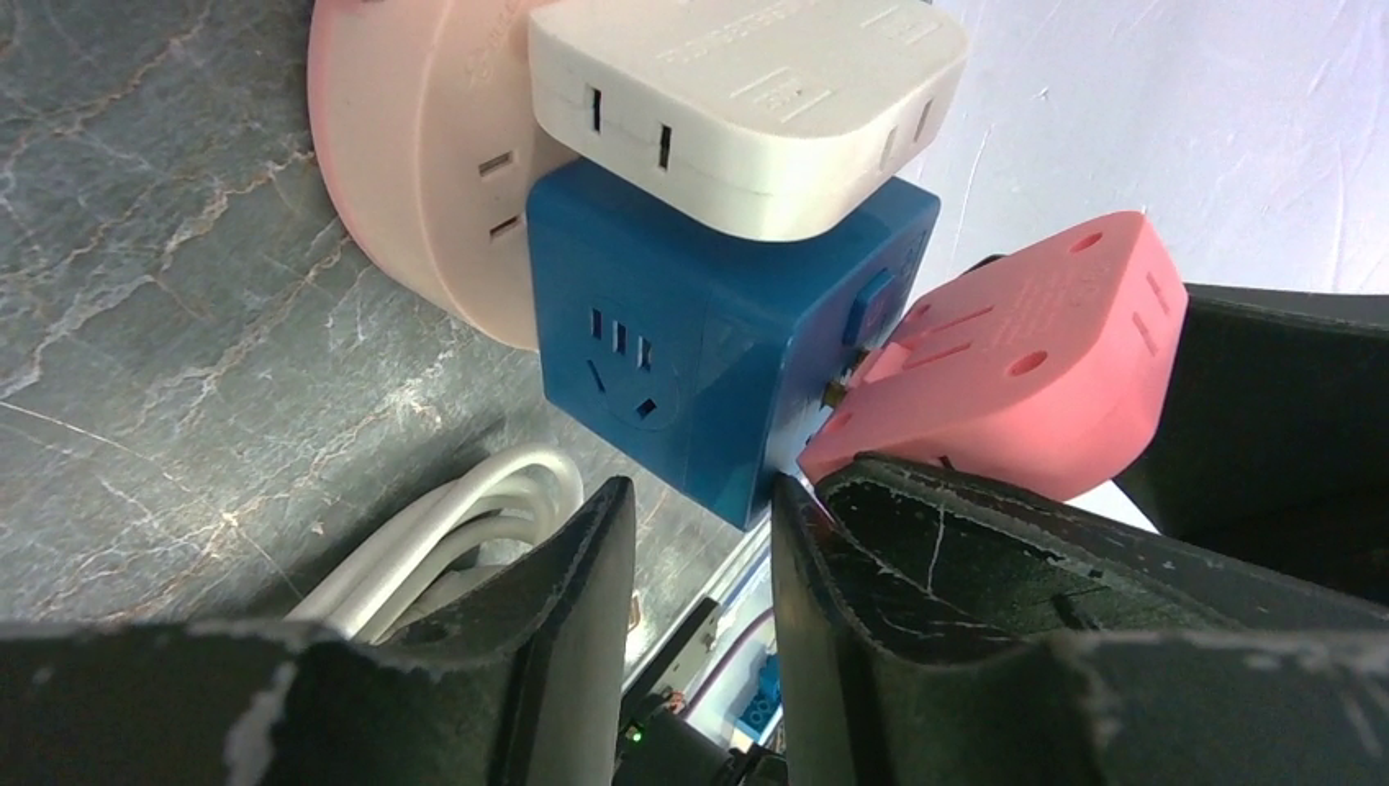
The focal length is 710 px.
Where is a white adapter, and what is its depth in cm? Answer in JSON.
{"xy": [746, 100], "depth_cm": 9.7}
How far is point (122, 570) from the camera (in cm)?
12.7
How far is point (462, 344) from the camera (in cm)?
17.6
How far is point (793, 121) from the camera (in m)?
0.095
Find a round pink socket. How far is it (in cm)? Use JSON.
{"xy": [400, 180], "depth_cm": 11.4}
